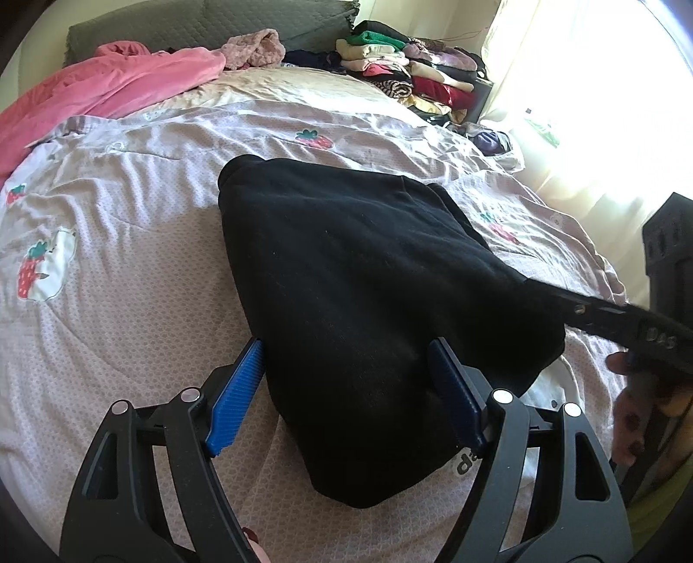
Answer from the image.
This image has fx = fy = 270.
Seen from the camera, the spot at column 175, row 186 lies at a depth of 22.3 centimeters.
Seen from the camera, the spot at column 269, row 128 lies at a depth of 35.4 centimeters.
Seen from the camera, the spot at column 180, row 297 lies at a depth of 15.6 centimeters.
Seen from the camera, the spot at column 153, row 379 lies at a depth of 11.6 centimeters.
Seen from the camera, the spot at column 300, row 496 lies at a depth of 9.5 centimeters.
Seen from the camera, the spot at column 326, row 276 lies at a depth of 12.9 centimeters.
